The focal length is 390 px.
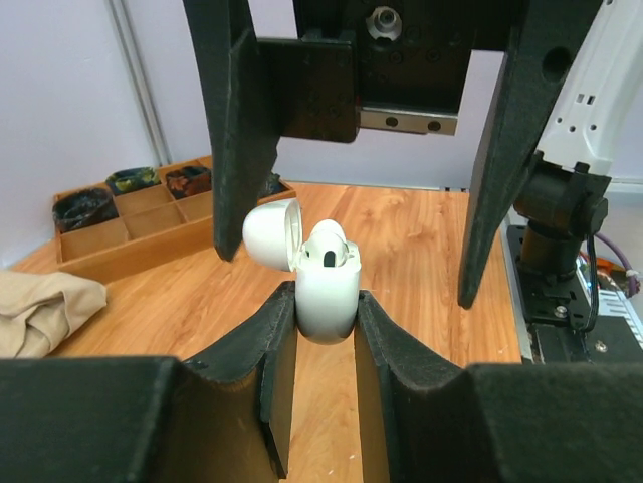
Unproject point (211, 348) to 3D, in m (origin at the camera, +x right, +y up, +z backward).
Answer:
(-0.025, -0.023, -0.086)

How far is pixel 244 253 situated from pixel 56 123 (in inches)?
16.66

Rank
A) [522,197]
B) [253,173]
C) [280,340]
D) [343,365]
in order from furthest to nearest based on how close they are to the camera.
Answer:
[522,197]
[343,365]
[253,173]
[280,340]

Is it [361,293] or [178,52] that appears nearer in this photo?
[361,293]

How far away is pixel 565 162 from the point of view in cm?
40.6

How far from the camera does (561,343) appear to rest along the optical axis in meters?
0.405

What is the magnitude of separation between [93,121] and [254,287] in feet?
1.694

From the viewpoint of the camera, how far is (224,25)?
13.6cm

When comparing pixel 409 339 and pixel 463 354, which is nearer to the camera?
pixel 409 339

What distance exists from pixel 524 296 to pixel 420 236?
0.177m

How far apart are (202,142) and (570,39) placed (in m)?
0.875

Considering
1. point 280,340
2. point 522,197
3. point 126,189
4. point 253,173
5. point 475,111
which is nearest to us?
point 280,340

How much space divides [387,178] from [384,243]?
284 mm

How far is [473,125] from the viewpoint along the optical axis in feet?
2.376

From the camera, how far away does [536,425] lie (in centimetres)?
3.1

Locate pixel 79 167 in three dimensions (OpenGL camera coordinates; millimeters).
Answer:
(-465, 145, -728)

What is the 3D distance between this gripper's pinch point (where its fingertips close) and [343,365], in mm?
273

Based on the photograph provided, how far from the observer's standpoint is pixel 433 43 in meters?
0.154

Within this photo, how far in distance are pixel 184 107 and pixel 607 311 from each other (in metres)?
0.843

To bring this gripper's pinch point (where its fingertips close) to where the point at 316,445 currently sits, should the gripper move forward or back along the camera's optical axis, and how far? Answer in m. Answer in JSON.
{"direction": "forward", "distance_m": 0.183}

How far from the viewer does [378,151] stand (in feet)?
2.625

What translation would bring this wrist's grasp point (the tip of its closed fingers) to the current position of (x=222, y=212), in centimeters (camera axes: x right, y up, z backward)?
(-3.9, 3.1, 0.0)

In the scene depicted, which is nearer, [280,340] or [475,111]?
[280,340]

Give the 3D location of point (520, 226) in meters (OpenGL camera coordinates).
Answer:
(0.290, 0.027, -0.586)

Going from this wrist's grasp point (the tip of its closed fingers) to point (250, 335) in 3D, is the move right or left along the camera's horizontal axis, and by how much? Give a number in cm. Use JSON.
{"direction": "left", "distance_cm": 1.8}

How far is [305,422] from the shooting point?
13.81 inches

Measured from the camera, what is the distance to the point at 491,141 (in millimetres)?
126
